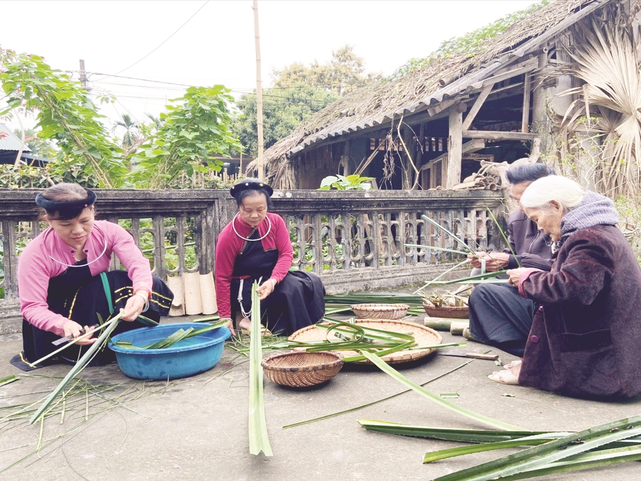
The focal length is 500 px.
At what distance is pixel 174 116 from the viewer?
241 inches

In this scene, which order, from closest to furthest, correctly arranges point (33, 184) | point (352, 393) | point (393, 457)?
point (393, 457), point (352, 393), point (33, 184)

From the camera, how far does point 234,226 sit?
379cm

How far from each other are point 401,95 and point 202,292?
14.9 ft

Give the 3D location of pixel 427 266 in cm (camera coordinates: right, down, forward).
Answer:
(126, 30, 581)

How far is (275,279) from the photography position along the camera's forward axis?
12.3 feet

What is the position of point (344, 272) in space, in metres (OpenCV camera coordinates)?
(0.26, 0.34, 5.33)

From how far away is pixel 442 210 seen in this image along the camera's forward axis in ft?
19.3

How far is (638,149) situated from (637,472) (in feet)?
19.7

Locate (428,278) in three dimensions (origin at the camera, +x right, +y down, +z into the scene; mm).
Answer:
(1252, 439, 5756)

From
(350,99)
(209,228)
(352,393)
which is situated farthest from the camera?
(350,99)

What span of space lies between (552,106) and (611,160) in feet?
3.75

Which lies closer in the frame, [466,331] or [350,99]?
[466,331]

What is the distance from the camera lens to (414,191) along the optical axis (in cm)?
566

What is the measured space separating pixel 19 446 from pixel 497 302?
2.71m

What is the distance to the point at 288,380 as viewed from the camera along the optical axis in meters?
2.67

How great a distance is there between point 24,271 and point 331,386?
73.8 inches

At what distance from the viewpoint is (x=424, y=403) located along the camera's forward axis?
2.55m

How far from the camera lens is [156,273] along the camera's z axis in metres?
4.53

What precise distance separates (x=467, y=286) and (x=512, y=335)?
1.54 meters

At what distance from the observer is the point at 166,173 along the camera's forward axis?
6413 mm

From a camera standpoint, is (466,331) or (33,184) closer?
(466,331)

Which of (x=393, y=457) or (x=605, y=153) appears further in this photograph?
(x=605, y=153)
